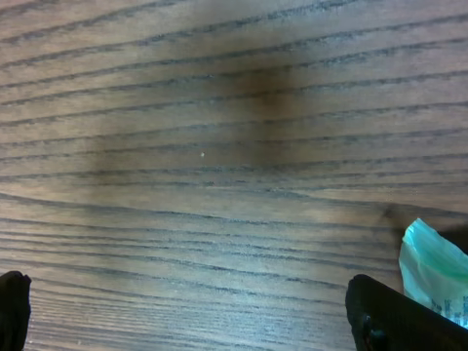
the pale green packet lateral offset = 8 cm right.
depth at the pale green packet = 10 cm.
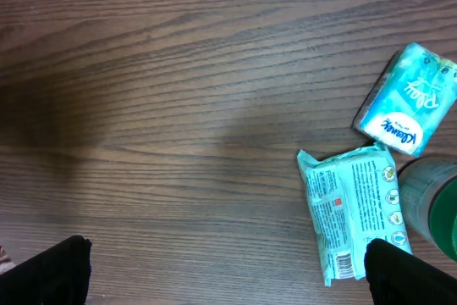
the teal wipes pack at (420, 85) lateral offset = 14 cm right.
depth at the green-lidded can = 17 cm.
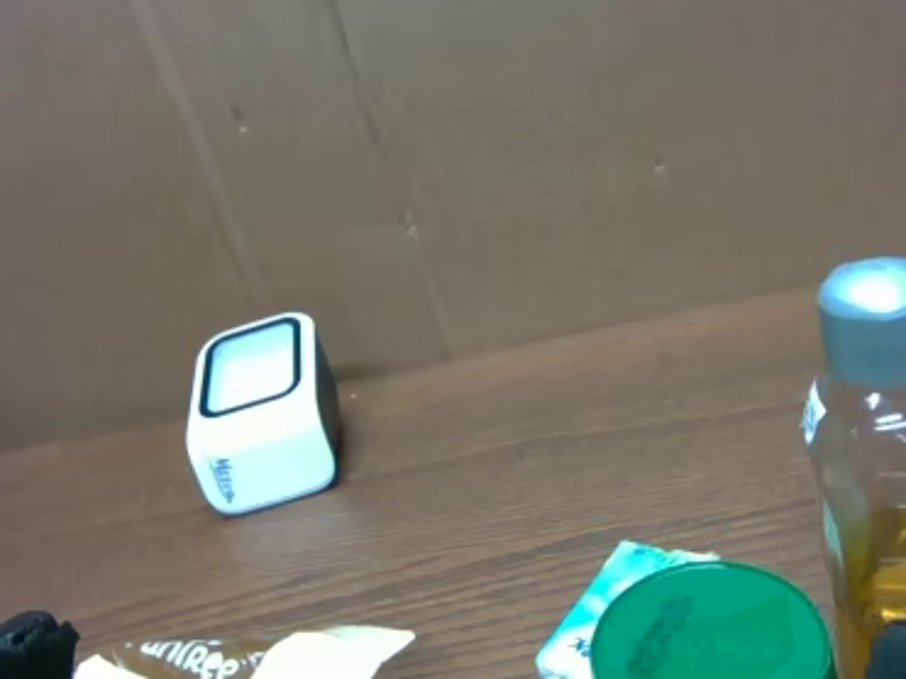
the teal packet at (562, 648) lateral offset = 3 cm right.
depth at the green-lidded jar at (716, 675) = 21 cm.
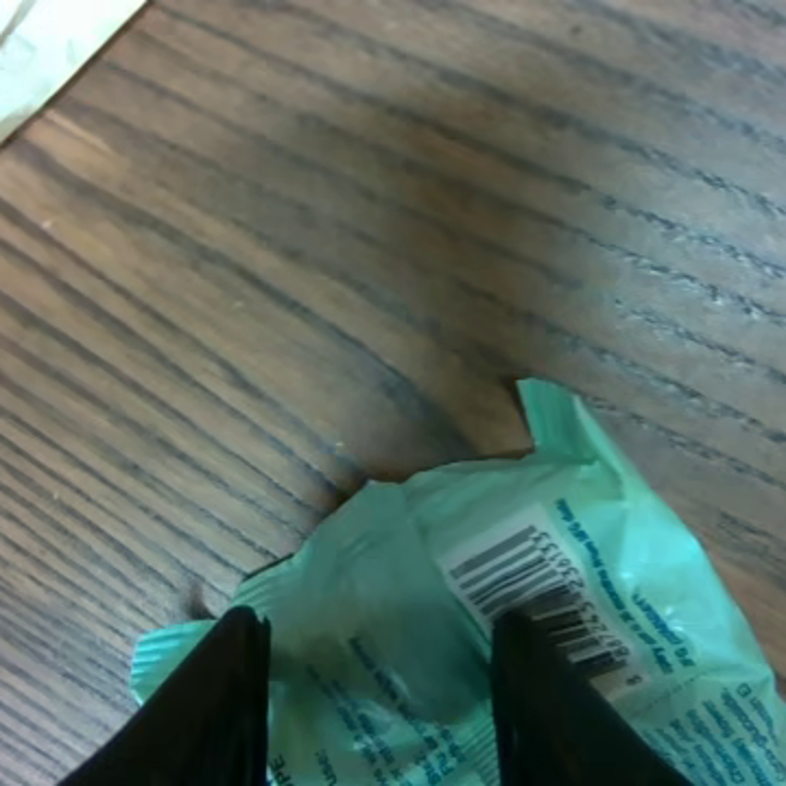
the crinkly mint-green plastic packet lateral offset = 2 cm right.
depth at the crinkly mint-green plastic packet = 9 cm.
